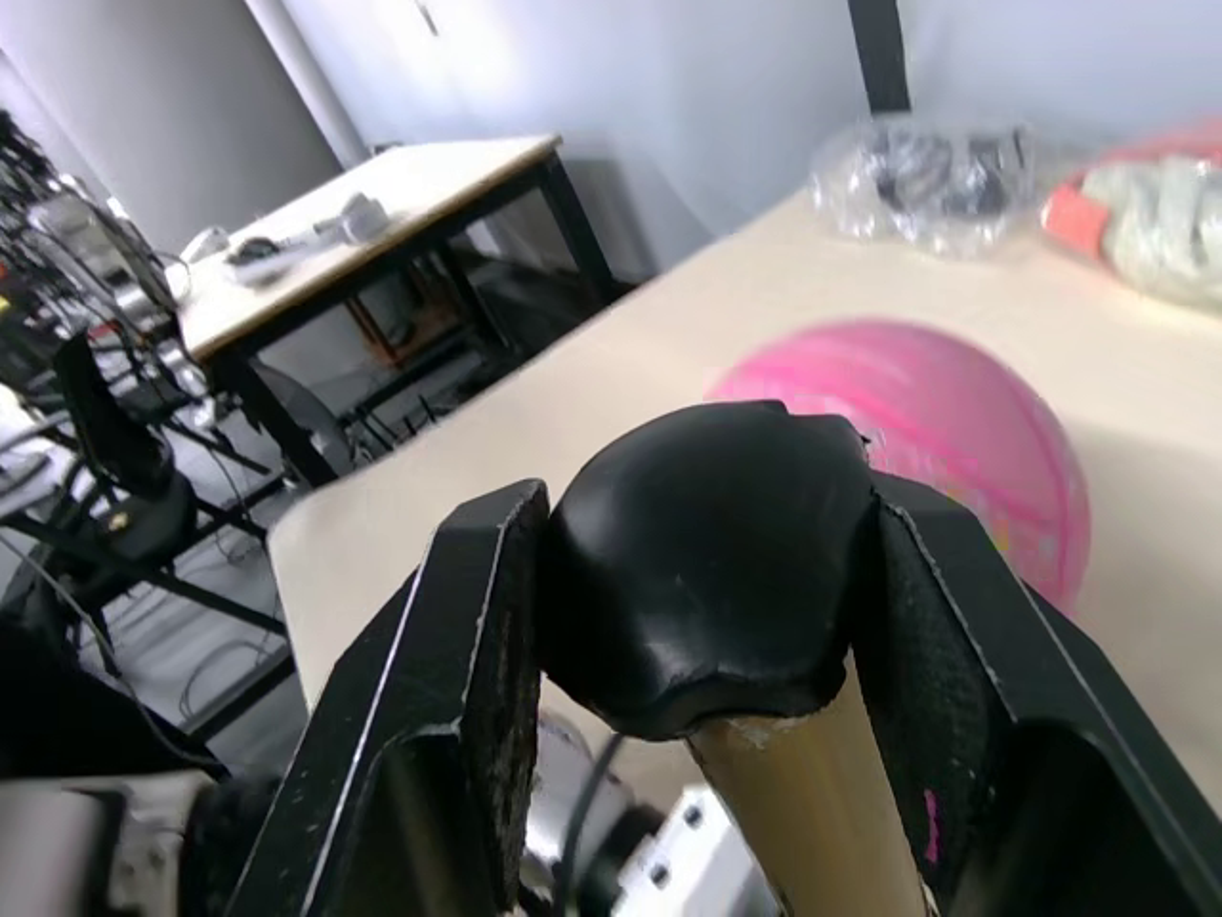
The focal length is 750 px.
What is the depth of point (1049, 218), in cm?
55.8
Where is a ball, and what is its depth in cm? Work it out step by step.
Location: (948, 419)
Opposite edges: (788, 340), (1089, 522)
Size in pixels = sqrt((1089 - 788)**2 + (522 - 340)**2) = 352 px
Physical size ~ 12.9 cm
Depth = focal length * physical size / size in pixels = 750 * 12.9 / 352 = 27.5 cm
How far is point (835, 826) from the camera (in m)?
0.097
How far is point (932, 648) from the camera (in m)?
0.068
